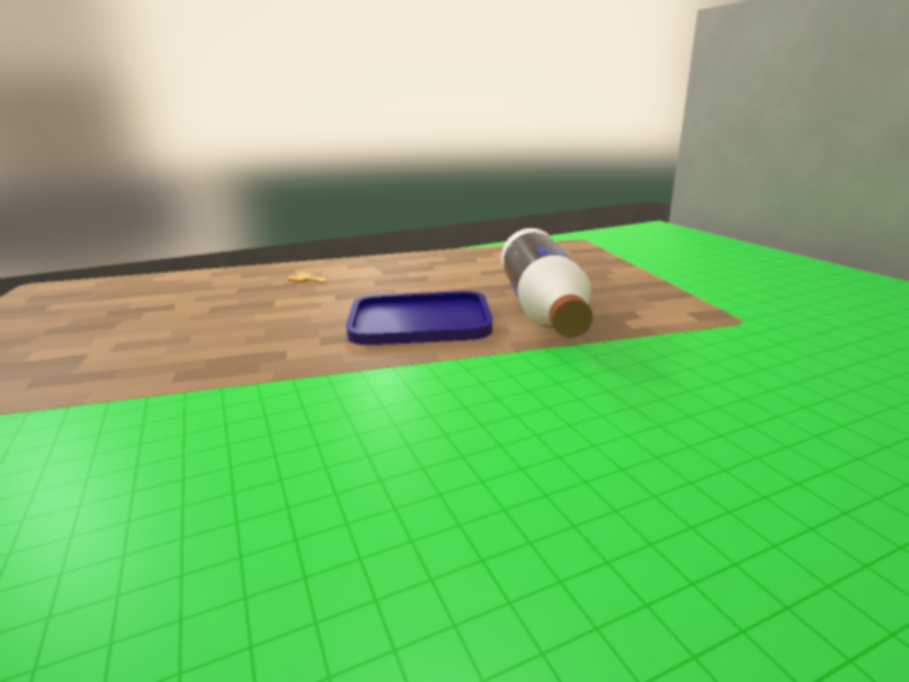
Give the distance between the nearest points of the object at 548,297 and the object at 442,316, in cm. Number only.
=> 2.6
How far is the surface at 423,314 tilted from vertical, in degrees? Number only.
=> 90
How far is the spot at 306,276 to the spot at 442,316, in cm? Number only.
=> 20.2
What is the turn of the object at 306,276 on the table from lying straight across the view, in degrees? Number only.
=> 26
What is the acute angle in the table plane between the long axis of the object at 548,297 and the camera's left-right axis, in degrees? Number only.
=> 87
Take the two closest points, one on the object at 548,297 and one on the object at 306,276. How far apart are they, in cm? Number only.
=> 19.2
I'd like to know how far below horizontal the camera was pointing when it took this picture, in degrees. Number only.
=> 24
